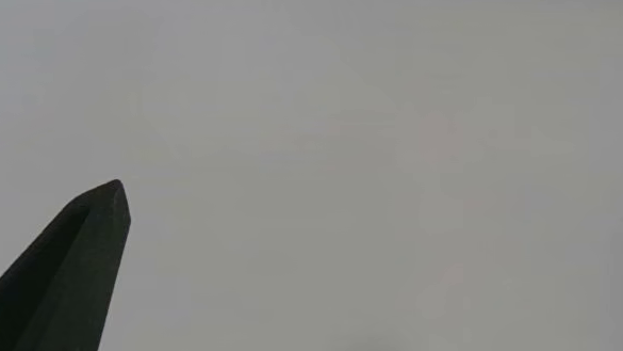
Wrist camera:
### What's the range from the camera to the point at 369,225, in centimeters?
Around 24.5 centimeters.

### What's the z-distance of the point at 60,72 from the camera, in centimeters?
Around 33.1 centimeters.

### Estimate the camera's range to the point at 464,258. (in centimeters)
Around 23.2 centimeters.

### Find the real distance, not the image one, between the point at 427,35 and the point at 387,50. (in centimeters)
Around 2.4 centimeters.

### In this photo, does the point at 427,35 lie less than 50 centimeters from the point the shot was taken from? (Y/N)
Y.

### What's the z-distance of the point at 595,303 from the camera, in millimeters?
Around 215 millimeters.

